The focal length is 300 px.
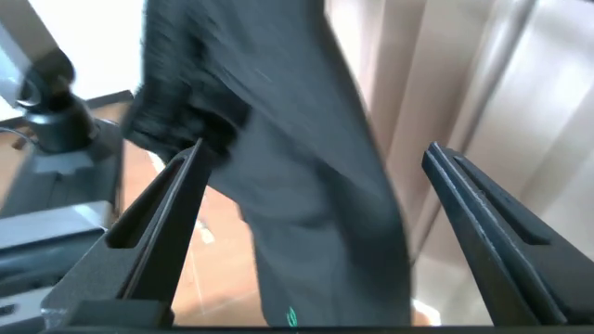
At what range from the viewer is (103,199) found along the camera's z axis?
1.460 ft

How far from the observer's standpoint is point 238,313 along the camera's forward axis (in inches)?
47.83

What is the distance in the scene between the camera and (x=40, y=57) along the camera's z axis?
1.359 feet

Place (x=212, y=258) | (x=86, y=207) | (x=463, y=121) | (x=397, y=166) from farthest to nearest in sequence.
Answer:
(x=212, y=258)
(x=397, y=166)
(x=463, y=121)
(x=86, y=207)

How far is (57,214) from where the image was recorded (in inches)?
16.40

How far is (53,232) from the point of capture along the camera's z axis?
398 millimetres

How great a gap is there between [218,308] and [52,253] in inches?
37.70

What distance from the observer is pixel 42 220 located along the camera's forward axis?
1.341 feet

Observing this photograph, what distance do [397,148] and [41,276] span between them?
0.854m

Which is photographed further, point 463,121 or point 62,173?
point 463,121

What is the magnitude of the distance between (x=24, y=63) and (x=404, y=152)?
0.855m

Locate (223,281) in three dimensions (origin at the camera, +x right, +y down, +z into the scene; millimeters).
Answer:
(-307, 497, 1311)

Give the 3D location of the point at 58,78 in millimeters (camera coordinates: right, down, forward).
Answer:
(-349, -134, 438)

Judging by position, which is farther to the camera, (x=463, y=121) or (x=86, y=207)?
(x=463, y=121)

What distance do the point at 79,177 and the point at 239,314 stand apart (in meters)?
0.947

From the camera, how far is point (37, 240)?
0.389 meters

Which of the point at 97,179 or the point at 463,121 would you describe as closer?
the point at 97,179

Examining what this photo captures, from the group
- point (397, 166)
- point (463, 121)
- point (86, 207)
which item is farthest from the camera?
point (397, 166)

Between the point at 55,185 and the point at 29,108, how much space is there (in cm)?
12.0

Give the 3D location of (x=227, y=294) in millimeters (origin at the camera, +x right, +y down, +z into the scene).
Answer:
(-278, 536, 1268)

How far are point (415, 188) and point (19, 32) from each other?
94.1 cm

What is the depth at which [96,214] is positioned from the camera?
16.57 inches

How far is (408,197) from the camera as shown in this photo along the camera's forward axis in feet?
3.179
